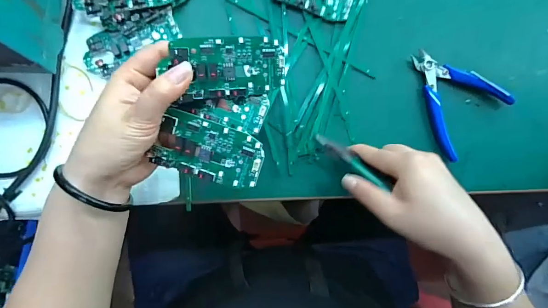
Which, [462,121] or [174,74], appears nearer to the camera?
[174,74]

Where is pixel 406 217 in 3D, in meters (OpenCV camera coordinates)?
(0.110, 0.053, 0.273)

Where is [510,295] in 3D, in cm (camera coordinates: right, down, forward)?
(19.5, 11.6, 26.9)

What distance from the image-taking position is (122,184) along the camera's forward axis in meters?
0.26

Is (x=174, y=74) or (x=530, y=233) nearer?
(x=174, y=74)

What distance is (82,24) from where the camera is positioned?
0.33 meters

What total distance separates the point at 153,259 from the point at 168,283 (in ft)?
0.16

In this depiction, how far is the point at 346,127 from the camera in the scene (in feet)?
1.19

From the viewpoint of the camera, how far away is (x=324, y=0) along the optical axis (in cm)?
36.1

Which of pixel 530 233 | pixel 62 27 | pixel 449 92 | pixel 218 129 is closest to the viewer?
pixel 218 129

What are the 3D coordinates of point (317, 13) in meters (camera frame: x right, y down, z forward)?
(0.048, -0.154, 0.359)

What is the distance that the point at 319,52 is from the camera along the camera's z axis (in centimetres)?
36.0

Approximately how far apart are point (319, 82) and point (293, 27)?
0.07m

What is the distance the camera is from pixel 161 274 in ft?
1.84

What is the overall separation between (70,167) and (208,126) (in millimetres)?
104

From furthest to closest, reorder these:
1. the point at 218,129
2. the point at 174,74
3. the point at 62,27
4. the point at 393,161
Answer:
1. the point at 62,27
2. the point at 393,161
3. the point at 218,129
4. the point at 174,74

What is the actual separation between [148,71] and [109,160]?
7.3 cm

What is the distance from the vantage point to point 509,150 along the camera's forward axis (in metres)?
0.41

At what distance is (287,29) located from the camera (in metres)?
0.36

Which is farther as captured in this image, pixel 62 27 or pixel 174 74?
pixel 62 27

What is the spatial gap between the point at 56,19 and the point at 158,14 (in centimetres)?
9.2

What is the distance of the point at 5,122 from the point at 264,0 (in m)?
0.29

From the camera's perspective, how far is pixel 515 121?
40.4cm
